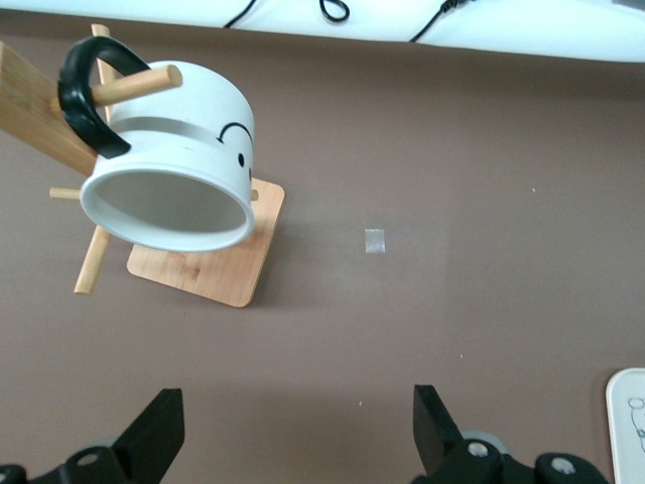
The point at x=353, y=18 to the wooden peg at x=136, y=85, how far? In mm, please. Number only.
469
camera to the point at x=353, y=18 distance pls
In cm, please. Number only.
54.8
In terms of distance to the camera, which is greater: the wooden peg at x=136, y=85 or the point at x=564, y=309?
point at x=564, y=309
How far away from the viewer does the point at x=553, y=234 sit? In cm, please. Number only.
48.9
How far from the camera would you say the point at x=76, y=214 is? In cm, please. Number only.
49.8
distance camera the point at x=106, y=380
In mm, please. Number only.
464
